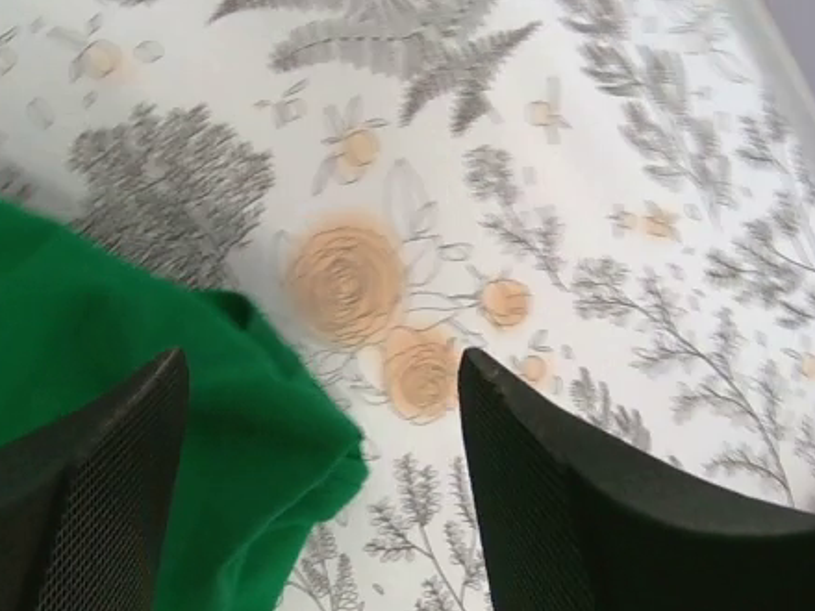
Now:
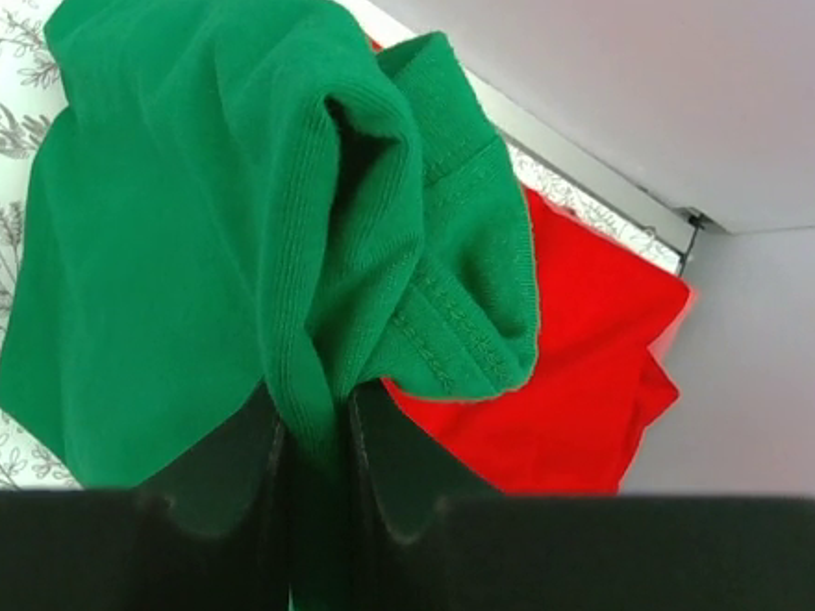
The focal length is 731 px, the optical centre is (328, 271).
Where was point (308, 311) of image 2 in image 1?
moved
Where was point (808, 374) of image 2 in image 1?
out of view
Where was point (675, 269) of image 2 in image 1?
out of view
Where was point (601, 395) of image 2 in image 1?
out of view
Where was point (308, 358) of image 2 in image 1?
moved
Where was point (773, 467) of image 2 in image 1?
out of view
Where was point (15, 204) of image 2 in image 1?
hidden
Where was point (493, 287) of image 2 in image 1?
moved
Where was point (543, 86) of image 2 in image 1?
out of view
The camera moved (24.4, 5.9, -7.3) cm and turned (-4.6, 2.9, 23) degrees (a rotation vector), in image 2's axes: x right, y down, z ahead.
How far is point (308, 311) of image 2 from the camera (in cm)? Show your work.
Same point in image 1: it moved, so can't triangulate
Depth ≈ 11.7 cm
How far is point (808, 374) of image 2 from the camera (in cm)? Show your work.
Same point in image 1: out of view, so can't triangulate
Depth ≈ 42.3 cm
